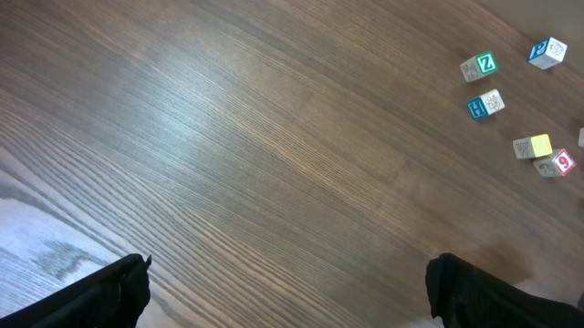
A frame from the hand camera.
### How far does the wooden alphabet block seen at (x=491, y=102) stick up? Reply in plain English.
As it sits, the wooden alphabet block seen at (x=491, y=102) is 3.1 centimetres tall.

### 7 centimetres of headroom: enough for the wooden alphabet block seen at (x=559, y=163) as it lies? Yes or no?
Yes.

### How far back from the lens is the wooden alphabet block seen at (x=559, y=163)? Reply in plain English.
The depth of the wooden alphabet block seen at (x=559, y=163) is 42.5 centimetres.

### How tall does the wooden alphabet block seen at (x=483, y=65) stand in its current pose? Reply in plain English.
In this pose, the height of the wooden alphabet block seen at (x=483, y=65) is 3.2 centimetres.

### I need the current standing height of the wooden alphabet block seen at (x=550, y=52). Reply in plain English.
As it sits, the wooden alphabet block seen at (x=550, y=52) is 2.9 centimetres tall.

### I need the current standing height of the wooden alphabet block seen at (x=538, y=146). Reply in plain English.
The wooden alphabet block seen at (x=538, y=146) stands 3.2 centimetres high.

